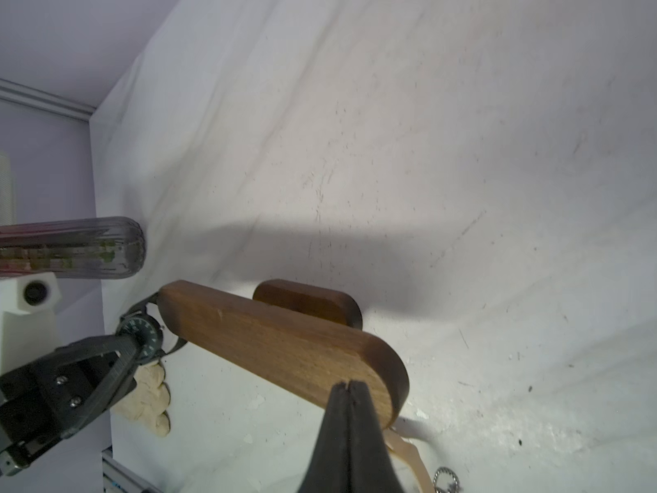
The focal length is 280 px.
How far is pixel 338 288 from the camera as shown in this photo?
0.859 feet

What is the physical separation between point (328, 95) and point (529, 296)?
23.1 centimetres

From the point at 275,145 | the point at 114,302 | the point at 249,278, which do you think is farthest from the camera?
the point at 114,302

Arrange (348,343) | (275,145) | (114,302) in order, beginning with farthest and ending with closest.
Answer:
(114,302), (275,145), (348,343)

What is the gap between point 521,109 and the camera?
0.171 metres

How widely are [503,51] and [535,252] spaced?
128 mm

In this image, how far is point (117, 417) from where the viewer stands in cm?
60.9

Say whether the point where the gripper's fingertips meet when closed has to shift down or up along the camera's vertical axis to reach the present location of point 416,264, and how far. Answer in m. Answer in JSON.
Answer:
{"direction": "up", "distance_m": 0.035}

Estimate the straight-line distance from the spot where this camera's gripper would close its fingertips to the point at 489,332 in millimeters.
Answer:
139

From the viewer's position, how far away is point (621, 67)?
0.142 meters

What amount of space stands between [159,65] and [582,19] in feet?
1.823

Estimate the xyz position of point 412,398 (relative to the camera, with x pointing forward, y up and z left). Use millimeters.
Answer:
(221, -114, -69)

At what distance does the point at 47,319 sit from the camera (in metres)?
0.280

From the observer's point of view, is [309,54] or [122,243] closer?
[309,54]

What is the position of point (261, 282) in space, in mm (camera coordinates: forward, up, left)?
(311, -37, 72)

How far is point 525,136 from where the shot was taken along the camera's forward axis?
0.560ft

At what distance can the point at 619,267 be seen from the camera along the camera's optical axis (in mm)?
146

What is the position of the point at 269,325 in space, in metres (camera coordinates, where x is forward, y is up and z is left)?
(0.188, -0.049, 0.039)

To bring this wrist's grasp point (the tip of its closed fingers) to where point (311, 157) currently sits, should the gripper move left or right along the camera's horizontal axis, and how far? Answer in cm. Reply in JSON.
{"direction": "left", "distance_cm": 2.3}

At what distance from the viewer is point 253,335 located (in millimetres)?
200

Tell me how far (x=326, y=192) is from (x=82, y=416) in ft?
0.901

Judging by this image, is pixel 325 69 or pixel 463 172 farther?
pixel 325 69

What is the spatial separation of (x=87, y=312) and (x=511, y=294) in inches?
32.19

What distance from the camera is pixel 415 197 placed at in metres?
0.216

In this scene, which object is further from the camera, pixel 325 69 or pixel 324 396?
pixel 325 69

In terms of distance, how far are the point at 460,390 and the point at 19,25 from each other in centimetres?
79.2

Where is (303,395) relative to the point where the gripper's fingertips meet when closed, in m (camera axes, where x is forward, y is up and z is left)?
(0.085, -0.040, 0.023)
